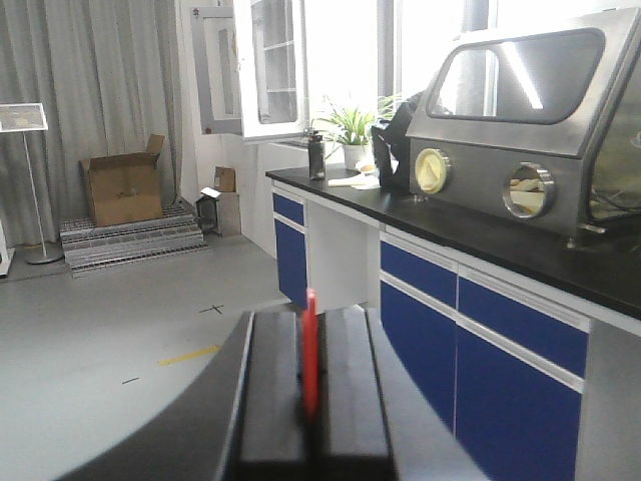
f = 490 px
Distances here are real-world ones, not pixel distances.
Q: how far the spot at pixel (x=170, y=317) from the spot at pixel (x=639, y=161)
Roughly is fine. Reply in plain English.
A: Approximately 7 ft.
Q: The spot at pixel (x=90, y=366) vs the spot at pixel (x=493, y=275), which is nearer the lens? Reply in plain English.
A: The spot at pixel (x=493, y=275) is in front.
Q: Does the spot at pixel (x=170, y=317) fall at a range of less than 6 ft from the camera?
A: nope
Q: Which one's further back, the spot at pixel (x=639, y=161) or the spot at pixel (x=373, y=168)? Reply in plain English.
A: The spot at pixel (x=373, y=168), I'd say.
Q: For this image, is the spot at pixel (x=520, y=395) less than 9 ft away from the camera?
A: yep
